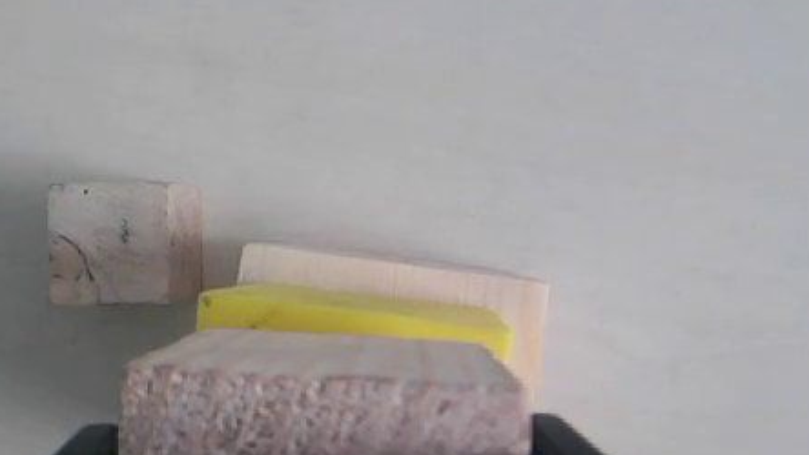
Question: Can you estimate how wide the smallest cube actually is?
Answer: 0.050 m.

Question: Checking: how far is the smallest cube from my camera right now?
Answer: 0.284 m.

